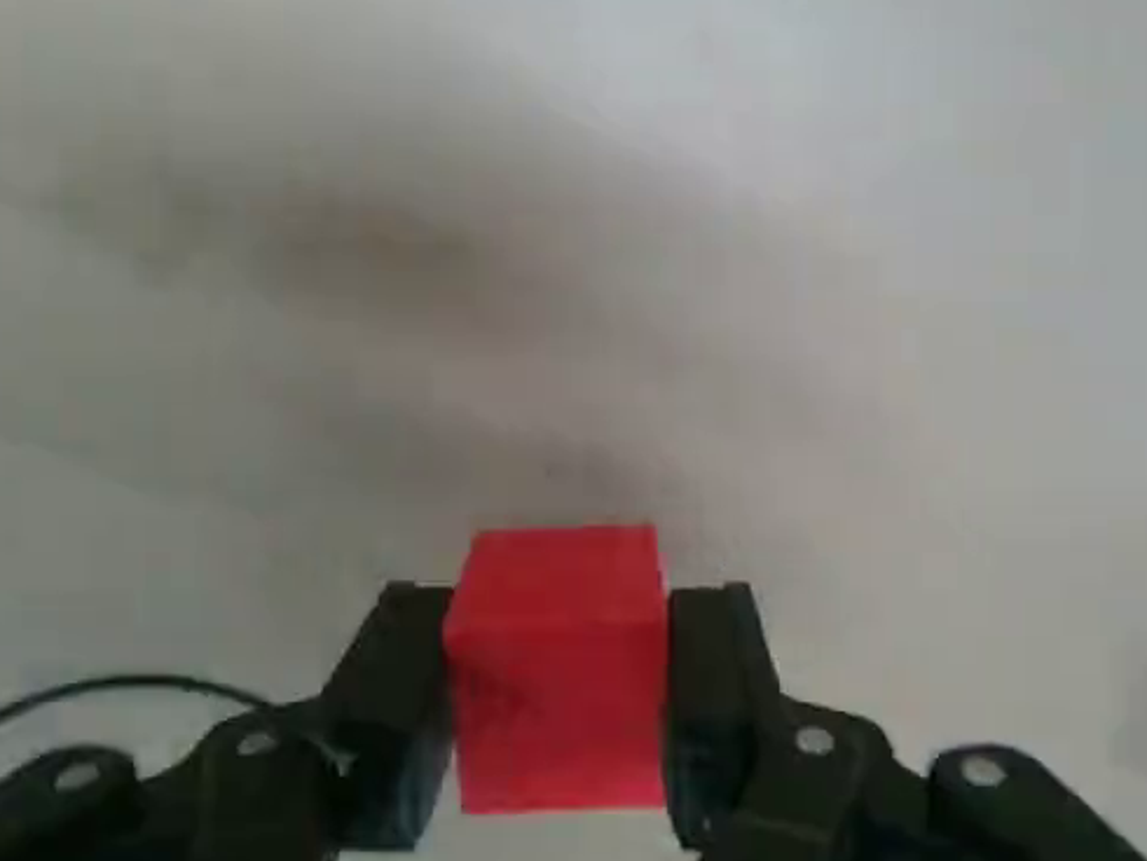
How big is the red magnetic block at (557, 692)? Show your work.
True span ≈ 4.4 cm
Edge pixels: (552, 528), (562, 809)
Span in pixels = √((562 − 552)² + (809 − 528)²) = 281 px
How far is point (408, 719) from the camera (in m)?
0.105
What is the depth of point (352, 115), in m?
0.191
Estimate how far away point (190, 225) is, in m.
0.194
